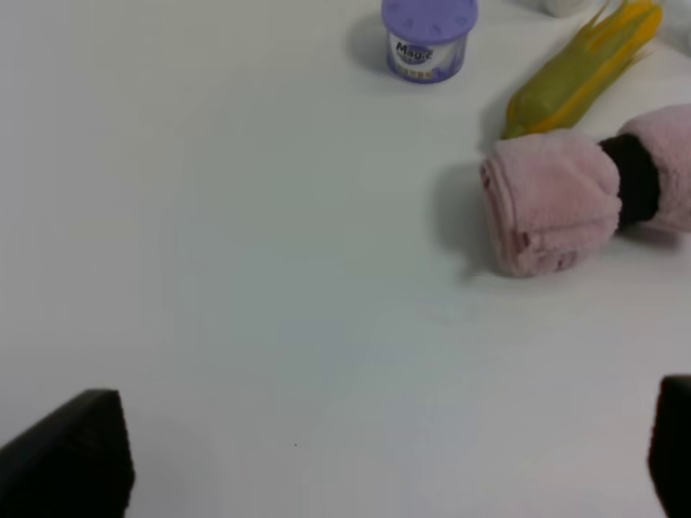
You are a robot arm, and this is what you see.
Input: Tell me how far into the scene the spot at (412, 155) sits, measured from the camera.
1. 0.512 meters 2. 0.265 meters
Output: 1. 0.512 meters
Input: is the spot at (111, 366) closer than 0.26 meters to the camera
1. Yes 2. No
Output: 2. No
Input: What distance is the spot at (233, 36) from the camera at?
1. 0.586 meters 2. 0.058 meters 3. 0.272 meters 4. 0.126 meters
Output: 1. 0.586 meters
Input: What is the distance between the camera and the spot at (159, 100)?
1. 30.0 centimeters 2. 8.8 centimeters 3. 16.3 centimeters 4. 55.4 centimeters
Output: 4. 55.4 centimeters
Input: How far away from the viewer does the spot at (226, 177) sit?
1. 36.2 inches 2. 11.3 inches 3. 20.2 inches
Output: 3. 20.2 inches
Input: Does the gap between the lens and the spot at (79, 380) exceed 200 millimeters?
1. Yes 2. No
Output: 1. Yes
